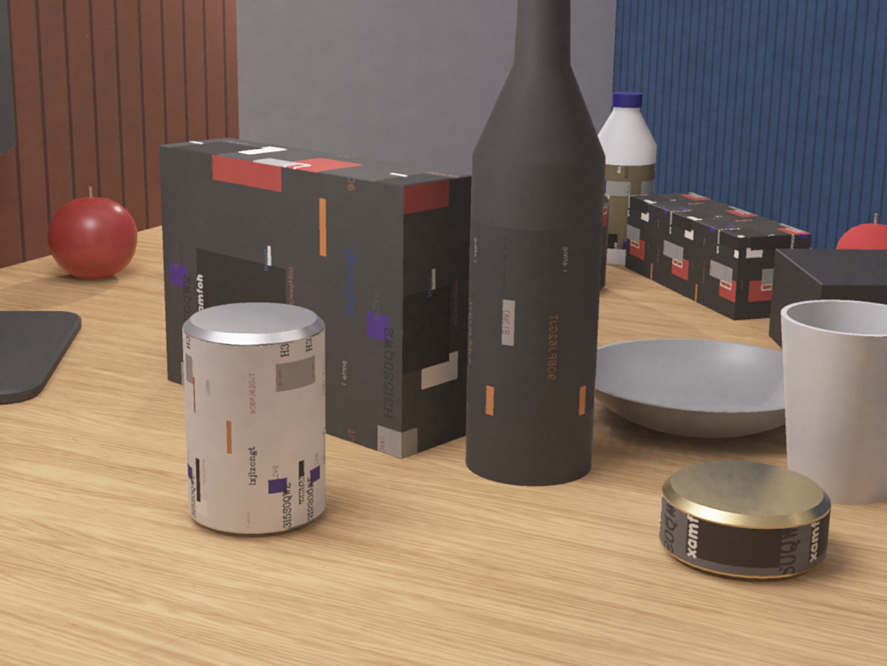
Prompt: Compare the depth of the box at (708, 251) and the can at (255, 418). Which is farther?
Response: The box is farther.

Prompt: How much farther from the viewer is the bowl at (692, 385) than point (215, 476) in mm? A rough figure will do.
Response: The gap is 257 millimeters.

Prompt: Estimate depth: the cup at (837, 397). Give it in mm. A rough figure will do.
Response: I'd estimate 772 millimeters.

Prompt: Depth reading at point (292, 97) in mm? A rough figure will do.
Response: I'd estimate 4232 millimeters.

Prompt: Which object has the greater depth, point (570, 573) or point (335, 391)?
Response: Farther: point (335, 391)

Prompt: distance from camera to point (191, 526) in mm? A rough figure will do.
Response: Estimated at 749 millimeters.

Prompt: Say the depth of point (796, 556). Give it in mm. A rough figure will do.
Response: The depth is 690 millimeters.

